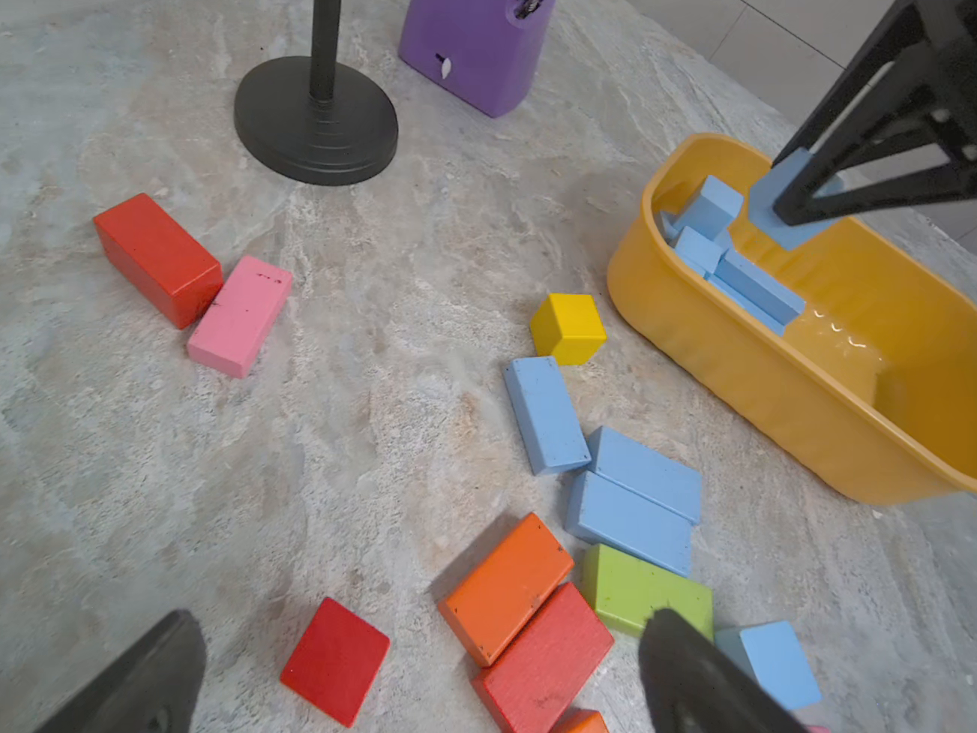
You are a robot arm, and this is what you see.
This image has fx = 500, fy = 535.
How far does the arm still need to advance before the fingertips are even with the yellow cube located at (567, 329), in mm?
185 mm
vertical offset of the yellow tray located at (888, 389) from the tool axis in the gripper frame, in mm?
100 mm down
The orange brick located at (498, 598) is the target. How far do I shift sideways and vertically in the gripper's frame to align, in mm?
30 mm right, 99 mm down
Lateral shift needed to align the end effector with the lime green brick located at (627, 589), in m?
0.090 m right
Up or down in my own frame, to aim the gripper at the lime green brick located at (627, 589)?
Down
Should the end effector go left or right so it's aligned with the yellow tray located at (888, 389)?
Right
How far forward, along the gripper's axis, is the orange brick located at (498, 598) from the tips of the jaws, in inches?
3.1 in
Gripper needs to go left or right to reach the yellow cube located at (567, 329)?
Right
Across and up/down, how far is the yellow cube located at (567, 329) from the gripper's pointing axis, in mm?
77 mm right, 34 mm down
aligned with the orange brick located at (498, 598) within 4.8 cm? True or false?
False
